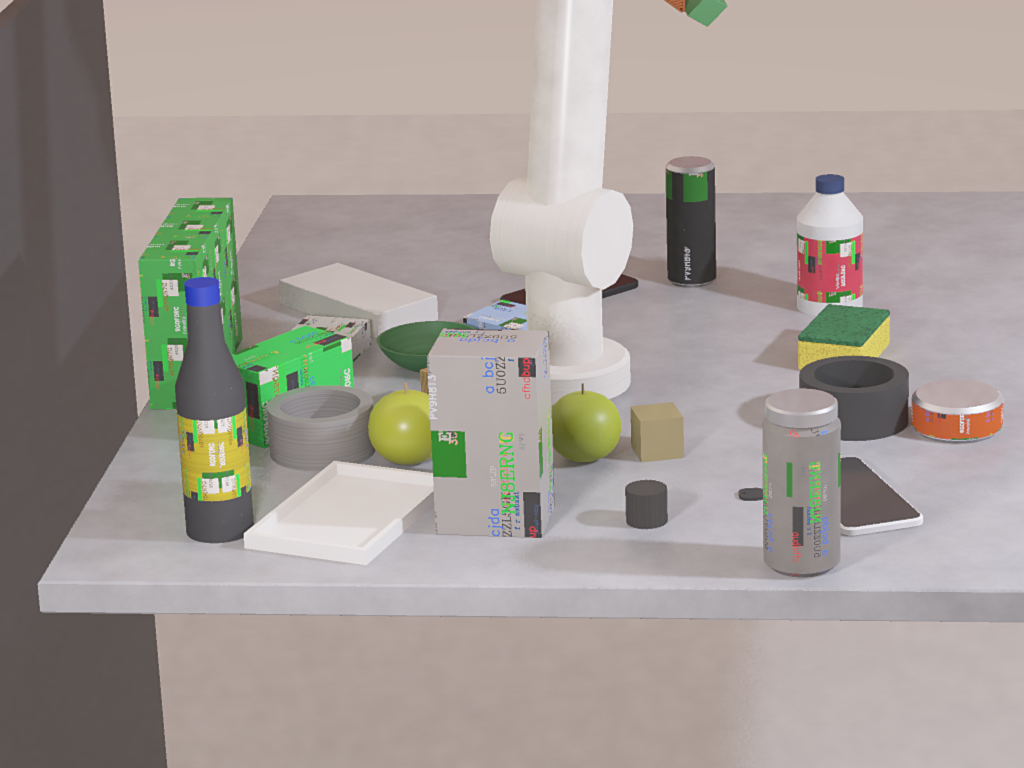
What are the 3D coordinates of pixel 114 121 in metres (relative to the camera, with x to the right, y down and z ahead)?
(-0.987, -0.652, 7.570)

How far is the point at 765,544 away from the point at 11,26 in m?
1.112

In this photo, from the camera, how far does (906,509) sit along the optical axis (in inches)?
104.97

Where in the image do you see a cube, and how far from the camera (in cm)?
(657,432), 280.7 cm

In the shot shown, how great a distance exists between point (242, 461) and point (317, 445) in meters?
0.164

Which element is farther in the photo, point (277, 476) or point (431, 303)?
point (431, 303)

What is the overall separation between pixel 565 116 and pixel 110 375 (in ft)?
3.156

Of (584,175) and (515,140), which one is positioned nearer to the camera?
(584,175)

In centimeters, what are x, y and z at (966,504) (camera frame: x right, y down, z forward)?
(40.1, 10.6, 269.3)

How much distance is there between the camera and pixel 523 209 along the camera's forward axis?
2926mm

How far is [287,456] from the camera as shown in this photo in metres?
2.829

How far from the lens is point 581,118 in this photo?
2.896m

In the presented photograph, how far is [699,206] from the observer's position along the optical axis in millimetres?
3249

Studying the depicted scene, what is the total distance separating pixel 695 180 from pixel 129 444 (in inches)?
27.80

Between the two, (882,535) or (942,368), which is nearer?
(882,535)

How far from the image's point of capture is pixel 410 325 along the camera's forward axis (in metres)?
3.118

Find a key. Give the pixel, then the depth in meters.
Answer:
[751,494], 2.725 meters

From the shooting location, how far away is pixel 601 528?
2.672 metres

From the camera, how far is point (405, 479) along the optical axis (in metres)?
2.779
